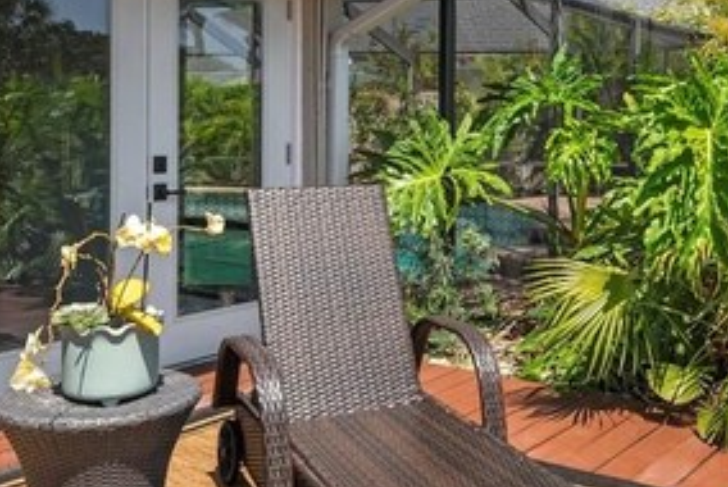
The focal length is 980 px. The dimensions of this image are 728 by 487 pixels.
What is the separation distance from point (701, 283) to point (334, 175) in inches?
109

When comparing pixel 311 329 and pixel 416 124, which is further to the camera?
pixel 416 124

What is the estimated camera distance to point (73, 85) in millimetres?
5385

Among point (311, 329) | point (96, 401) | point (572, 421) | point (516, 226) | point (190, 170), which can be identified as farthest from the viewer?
point (516, 226)

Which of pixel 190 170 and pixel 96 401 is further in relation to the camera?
pixel 190 170

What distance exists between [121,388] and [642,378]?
2.98 metres

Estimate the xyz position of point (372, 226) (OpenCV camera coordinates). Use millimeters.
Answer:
(48, -75, 4313)

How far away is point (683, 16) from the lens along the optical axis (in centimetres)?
1402

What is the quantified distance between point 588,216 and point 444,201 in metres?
0.92

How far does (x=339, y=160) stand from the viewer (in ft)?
22.3

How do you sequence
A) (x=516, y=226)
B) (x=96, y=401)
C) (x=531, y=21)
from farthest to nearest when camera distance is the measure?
1. (x=531, y=21)
2. (x=516, y=226)
3. (x=96, y=401)

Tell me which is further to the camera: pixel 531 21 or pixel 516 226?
pixel 531 21

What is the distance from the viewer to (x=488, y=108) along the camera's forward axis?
7.62 m

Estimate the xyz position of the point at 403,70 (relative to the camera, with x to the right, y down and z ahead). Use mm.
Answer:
(353, -1510, 8542)

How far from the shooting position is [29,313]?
5.34m

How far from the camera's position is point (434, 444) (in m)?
3.52

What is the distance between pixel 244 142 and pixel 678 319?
2942 millimetres

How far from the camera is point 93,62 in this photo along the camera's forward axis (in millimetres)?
5461

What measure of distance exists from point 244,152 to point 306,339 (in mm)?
2644

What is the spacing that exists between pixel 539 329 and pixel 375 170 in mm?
1691

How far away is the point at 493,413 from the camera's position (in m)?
3.63

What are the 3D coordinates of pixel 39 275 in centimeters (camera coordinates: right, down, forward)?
(-163, 15, 539)

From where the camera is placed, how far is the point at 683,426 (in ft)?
15.7
